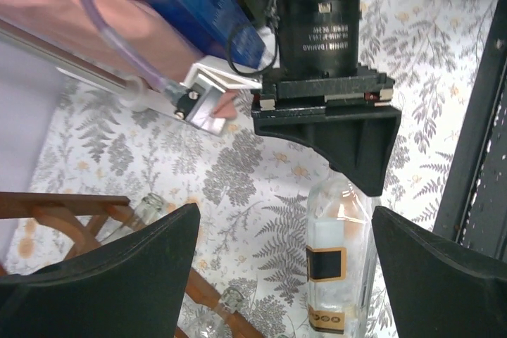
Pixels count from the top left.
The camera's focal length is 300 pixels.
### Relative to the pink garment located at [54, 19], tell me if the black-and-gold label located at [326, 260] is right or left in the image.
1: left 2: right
2: right

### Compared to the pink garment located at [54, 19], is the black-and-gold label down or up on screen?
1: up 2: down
2: down

